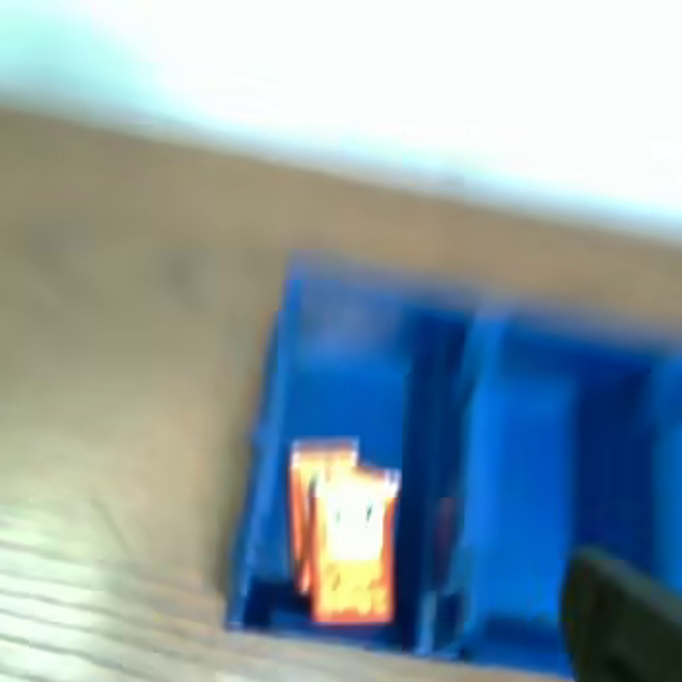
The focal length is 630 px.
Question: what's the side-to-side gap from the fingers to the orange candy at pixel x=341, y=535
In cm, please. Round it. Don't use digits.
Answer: Right three centimetres

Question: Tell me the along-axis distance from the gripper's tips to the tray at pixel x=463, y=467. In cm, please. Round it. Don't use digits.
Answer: Seventeen centimetres

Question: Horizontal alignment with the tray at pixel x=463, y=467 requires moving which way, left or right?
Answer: Right

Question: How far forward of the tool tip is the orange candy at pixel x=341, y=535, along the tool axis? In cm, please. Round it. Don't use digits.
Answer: Sixteen centimetres

